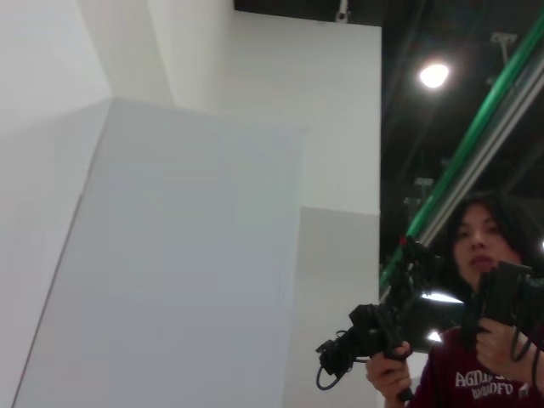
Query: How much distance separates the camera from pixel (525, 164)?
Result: 476 cm
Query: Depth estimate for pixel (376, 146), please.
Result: 221 cm
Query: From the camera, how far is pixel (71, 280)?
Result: 84 cm
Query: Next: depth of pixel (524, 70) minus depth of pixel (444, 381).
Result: 232 cm
